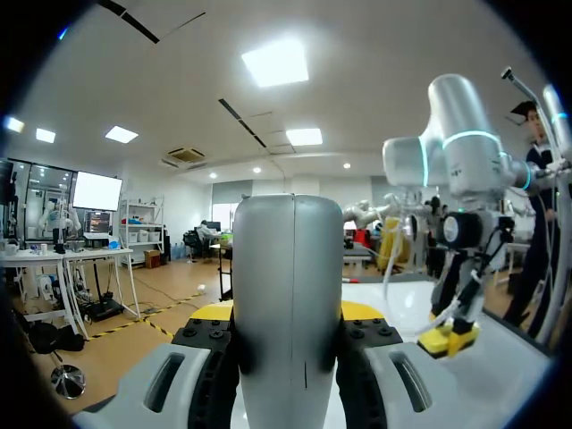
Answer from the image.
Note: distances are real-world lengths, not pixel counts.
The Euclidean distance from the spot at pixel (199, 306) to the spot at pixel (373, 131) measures 375 cm.
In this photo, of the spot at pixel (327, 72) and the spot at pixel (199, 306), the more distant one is the spot at pixel (199, 306).
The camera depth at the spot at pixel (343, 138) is 317 cm.
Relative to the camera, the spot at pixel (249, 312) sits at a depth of 7 cm.
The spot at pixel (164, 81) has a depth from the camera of 137 cm.
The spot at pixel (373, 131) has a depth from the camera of 281 cm.
